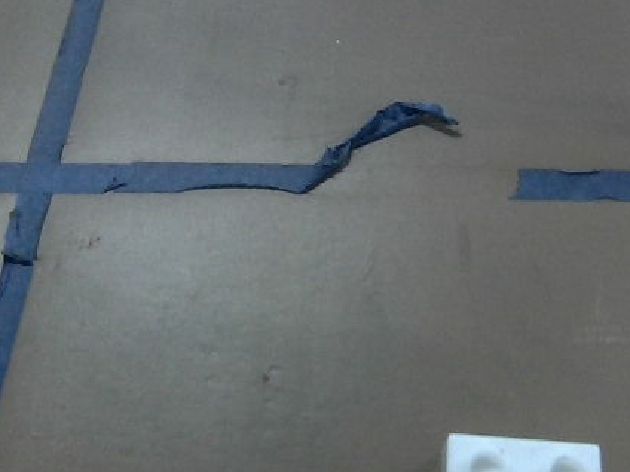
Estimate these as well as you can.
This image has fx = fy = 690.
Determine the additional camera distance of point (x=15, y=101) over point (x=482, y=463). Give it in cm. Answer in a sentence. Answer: Depth difference is 8.2 centimetres.
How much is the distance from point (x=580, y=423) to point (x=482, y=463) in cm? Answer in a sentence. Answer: It's about 3.5 centimetres.
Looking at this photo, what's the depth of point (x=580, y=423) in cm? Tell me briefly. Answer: Depth: 15.8 centimetres.
